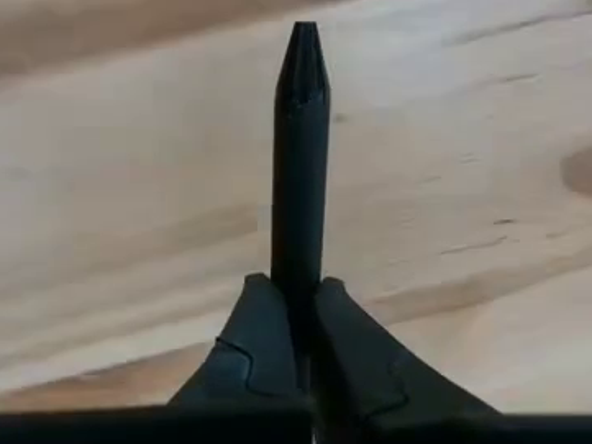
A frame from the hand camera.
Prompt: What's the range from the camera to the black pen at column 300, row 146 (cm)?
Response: roughly 9.6 cm

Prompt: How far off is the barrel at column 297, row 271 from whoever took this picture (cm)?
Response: roughly 10.1 cm

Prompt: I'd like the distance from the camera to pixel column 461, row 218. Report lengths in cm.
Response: roughly 16.7 cm

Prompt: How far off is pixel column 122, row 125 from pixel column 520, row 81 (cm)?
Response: roughly 11.5 cm

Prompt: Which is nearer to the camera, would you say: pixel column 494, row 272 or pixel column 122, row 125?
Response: pixel column 122, row 125

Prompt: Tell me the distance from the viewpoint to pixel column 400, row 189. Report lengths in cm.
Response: roughly 16.1 cm

